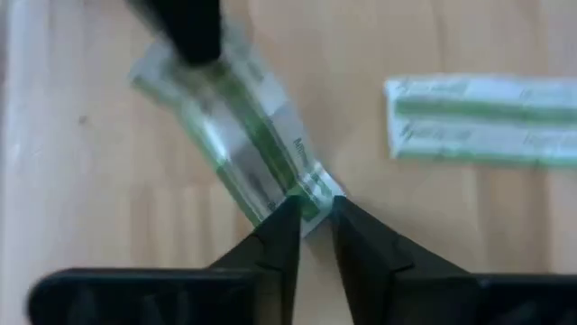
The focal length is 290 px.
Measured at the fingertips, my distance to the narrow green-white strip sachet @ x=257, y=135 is 1.5 inches.
